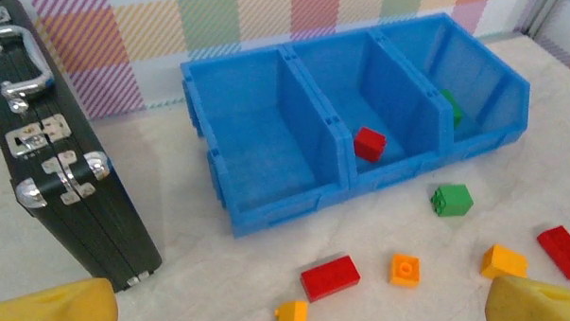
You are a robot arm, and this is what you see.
[request] Between the green brick located at (452, 200) and the black case located at (66, 183), which sits farther from the robot's fingertips?
[reply] green brick
[request] If the black case located at (66, 183) were picked up and set down at the yellow brick located at (501, 261), which way would it have moved across the image: left or right?
[reply] right
[request] If the robot picked up the black case located at (66, 183) and set it down at the yellow brick located at (501, 261), would the object move farther from the camera or closer to the camera?
[reply] farther
[request] With respect to the picture, does the yellow brick located at (501, 261) head down or up to reach the black case located at (66, 183)?
[reply] up
